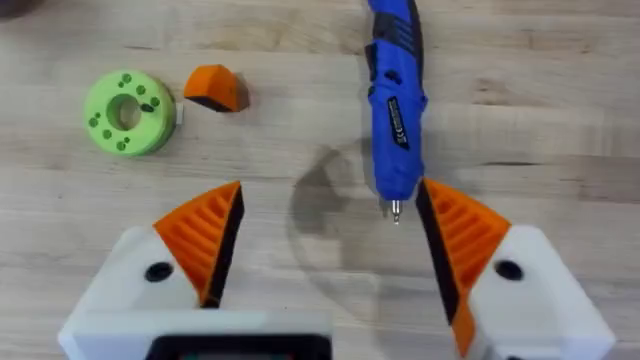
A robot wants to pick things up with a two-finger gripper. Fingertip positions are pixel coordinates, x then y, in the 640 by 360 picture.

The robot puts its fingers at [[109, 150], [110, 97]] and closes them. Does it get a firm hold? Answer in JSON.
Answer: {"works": false, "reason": "finger_hits_object"}

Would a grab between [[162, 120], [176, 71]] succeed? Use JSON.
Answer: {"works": false, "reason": "finger_hits_object"}

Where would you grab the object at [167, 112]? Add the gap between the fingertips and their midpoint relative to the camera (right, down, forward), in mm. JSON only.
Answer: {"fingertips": [[133, 113], [145, 64]], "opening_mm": 53, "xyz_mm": [-196, -91, 386]}

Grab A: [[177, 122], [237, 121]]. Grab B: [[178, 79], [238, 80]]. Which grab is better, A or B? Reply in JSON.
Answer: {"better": "B", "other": "slips"}

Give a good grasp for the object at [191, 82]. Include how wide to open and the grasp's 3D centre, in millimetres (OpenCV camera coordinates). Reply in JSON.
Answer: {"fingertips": [[200, 47], [212, 122]], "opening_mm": 68, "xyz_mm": [-106, -81, 329]}

